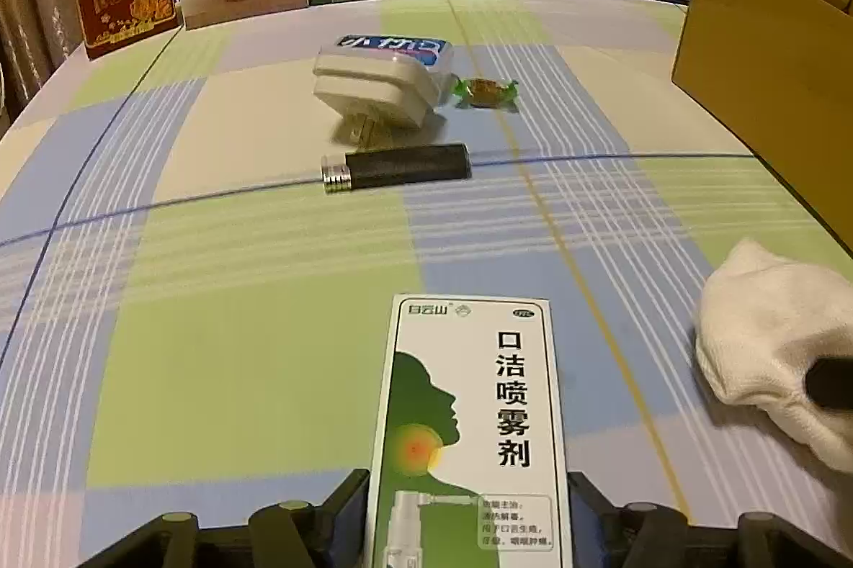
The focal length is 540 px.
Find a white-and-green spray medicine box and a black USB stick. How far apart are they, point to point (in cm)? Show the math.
White-and-green spray medicine box: at (470, 415), depth ≈ 14.6 cm
Black USB stick: at (398, 168), depth ≈ 27.4 cm
Difference across the image ≈ 12.1 cm
Depth difference = 27.4 − 14.6 = 12.8 cm
Straight-line distance = √(difference across the image² + depth difference²) = √(12.1² + 12.8²) = 17.6 cm
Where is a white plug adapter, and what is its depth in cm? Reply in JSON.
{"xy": [377, 87], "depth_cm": 25.4}
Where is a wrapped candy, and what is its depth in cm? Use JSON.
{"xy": [485, 92], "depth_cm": 31.9}
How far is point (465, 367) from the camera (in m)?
0.156
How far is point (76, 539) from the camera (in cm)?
14.8
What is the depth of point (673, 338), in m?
0.220
